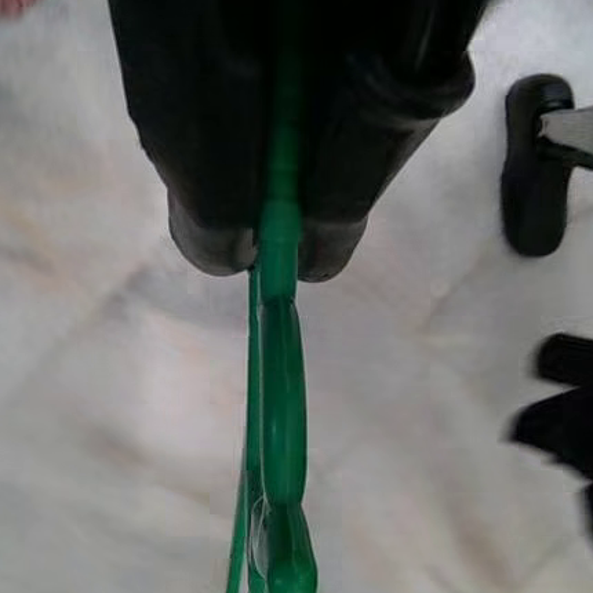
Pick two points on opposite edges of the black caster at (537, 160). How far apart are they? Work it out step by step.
Actual span ≈ 18.9 cm
Endpoints: (531, 255), (543, 75)
Span in pixels = √((543 − 531)² + (255 − 75)²) = 180 px
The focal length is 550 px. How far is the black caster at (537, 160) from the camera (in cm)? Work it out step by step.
Depth = focal length × actual span ÷ span in pixels = 550 × 18.9 ÷ 180 = 57.8 cm
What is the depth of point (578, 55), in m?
0.591
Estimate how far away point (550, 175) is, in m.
0.572
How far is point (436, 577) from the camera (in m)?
0.636
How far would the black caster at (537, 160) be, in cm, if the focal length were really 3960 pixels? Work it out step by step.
Depth = focal length × actual span ÷ span in pixels = 3960 × 18.9 ÷ 180 = 415.8 cm
